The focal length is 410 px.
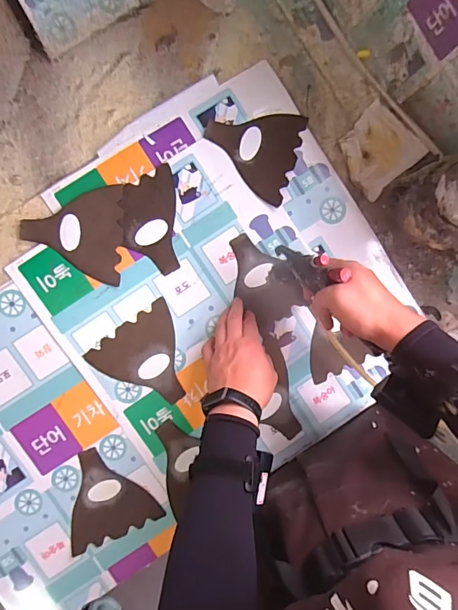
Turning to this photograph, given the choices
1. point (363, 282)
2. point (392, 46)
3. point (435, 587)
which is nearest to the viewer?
point (435, 587)

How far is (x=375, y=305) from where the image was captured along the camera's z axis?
1.334 feet

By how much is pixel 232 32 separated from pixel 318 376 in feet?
1.699

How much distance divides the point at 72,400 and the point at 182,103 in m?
0.457

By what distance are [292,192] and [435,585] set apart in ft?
1.597

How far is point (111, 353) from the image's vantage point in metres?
0.596

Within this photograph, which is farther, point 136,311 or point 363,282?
point 136,311

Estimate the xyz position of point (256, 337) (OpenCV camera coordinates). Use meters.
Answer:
(0.035, 0.043, 0.530)

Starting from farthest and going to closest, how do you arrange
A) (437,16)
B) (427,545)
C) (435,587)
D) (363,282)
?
(437,16), (363,282), (427,545), (435,587)

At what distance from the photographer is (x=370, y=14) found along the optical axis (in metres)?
0.562

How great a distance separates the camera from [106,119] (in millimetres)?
581

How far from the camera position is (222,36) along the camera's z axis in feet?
1.920

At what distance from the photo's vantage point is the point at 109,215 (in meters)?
0.571

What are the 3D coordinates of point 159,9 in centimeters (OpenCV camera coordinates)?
(-9.9, -42.0, 58.0)

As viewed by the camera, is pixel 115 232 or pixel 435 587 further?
pixel 115 232

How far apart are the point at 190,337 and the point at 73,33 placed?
0.450 metres

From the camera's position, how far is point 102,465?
60.3cm

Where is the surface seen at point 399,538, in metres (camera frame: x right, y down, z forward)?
(0.146, 0.200, 0.350)

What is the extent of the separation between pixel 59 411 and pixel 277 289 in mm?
366

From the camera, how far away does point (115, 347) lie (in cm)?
59.5

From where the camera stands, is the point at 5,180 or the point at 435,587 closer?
the point at 435,587

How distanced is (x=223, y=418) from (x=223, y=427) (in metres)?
0.012

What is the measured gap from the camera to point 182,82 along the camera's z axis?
1.922 ft
